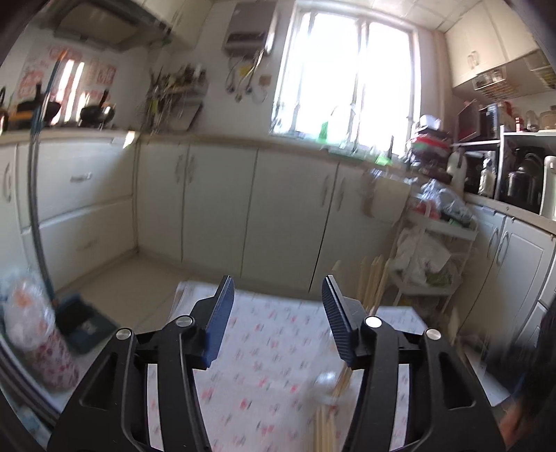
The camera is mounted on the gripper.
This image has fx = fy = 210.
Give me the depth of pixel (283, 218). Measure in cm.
101.5 centimetres
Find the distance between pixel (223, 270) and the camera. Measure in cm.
114.6 centimetres
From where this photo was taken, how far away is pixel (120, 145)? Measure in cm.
87.3 centimetres
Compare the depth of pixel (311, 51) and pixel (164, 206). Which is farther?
Pixel (311, 51)
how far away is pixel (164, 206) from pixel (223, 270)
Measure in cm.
49.7 centimetres
